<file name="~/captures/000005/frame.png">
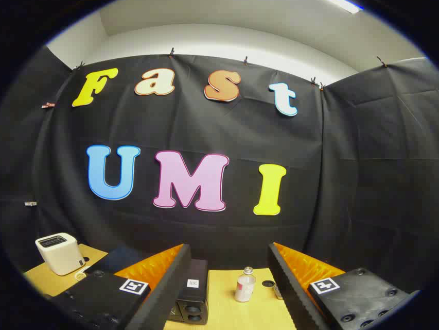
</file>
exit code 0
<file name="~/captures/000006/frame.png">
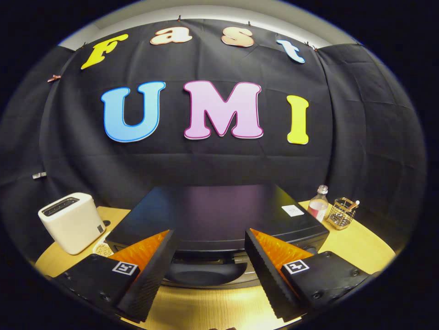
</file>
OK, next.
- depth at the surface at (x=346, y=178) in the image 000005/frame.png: 74.7 centimetres
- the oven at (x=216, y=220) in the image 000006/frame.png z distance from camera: 21.4 centimetres
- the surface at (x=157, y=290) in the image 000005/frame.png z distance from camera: 6.0 centimetres
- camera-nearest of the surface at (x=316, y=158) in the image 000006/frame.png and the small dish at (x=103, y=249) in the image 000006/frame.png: the small dish at (x=103, y=249) in the image 000006/frame.png
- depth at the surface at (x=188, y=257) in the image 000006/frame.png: 14.7 centimetres
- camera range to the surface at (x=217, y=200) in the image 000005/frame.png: 79.1 centimetres
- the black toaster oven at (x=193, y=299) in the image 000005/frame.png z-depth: 24.6 centimetres
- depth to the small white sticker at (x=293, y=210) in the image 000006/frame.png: 23.4 centimetres
